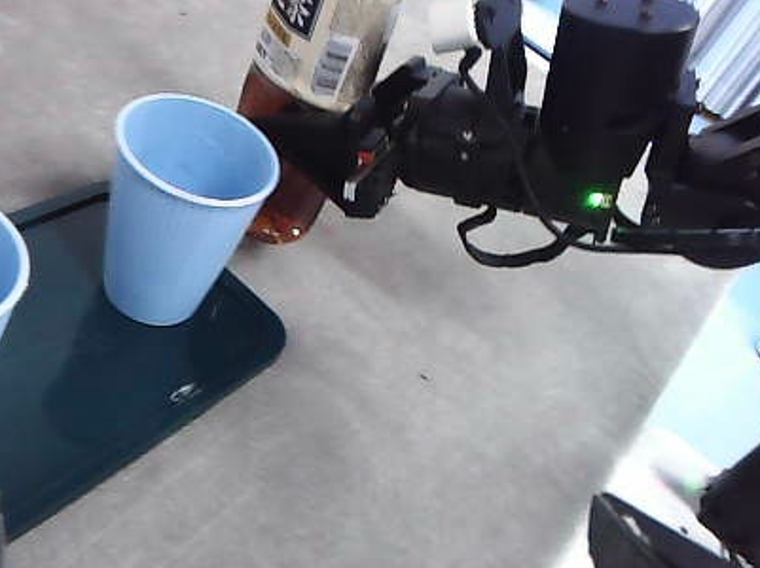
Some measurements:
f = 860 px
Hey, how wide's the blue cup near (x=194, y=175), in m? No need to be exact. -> 0.07 meters
